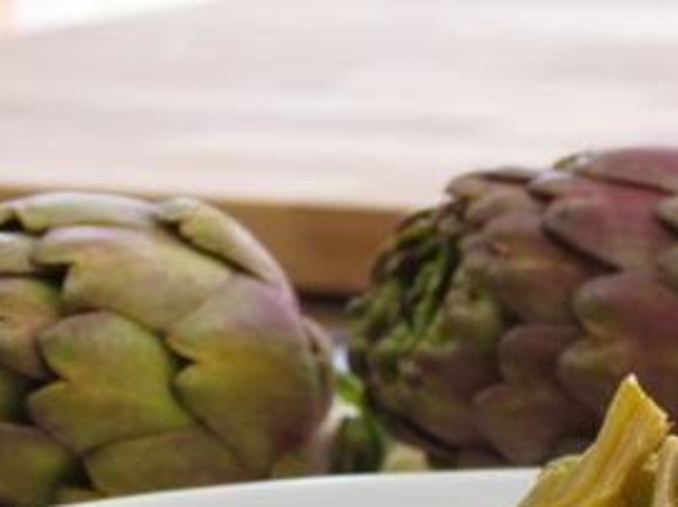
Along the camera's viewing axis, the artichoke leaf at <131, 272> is 0.76 meters out.
